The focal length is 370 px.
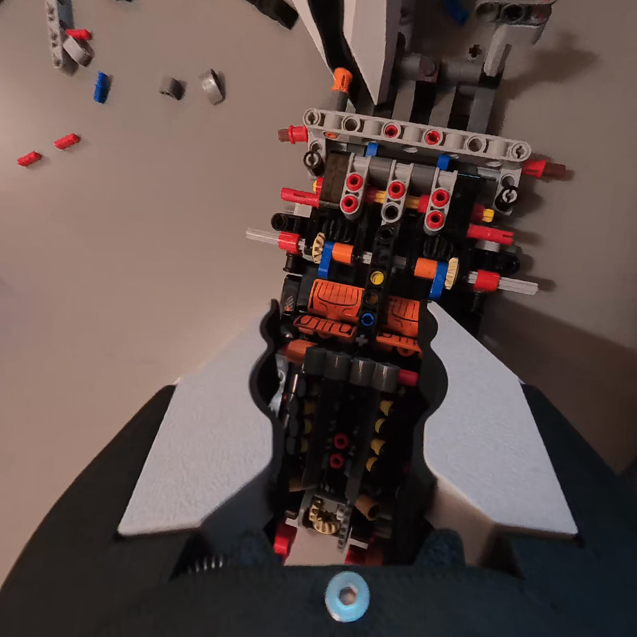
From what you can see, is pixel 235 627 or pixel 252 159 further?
pixel 252 159

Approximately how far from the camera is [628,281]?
13.8 centimetres

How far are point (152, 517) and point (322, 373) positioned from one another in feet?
0.226

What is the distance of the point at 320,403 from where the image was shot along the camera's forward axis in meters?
0.127

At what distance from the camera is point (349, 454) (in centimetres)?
12.9

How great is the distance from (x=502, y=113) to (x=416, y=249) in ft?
0.260

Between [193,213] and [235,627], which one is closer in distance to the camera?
[235,627]

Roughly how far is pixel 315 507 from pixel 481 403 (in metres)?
0.086

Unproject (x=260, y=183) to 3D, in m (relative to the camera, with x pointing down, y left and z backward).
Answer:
(-0.069, 0.029, -0.201)

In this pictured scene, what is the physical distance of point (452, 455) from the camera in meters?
0.069

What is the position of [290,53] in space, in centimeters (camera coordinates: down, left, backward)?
(-13.4, 1.2, -19.9)

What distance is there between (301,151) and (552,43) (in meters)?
0.118

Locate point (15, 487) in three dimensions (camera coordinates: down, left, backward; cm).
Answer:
(11.2, 19.6, -25.2)

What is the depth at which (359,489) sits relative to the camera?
0.127m

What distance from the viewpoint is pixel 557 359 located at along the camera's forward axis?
0.146 metres

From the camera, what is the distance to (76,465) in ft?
0.770

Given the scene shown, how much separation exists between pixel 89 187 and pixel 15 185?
0.063 metres

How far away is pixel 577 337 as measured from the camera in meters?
0.143

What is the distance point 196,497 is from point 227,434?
1.5cm

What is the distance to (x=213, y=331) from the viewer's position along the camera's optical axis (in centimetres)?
20.6
